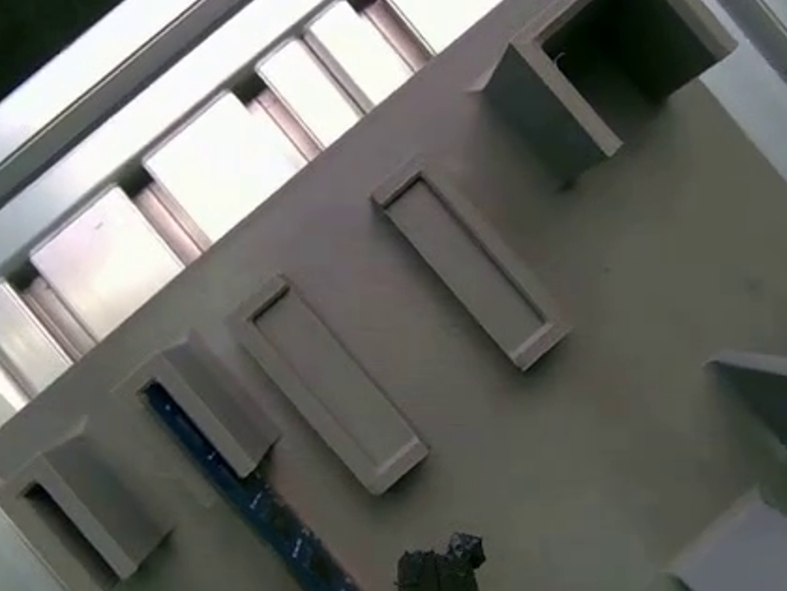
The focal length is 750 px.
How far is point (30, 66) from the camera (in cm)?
100.6
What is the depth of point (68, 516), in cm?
17.5
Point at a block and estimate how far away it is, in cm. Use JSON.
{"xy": [433, 216], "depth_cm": 18.5}
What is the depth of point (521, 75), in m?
0.164
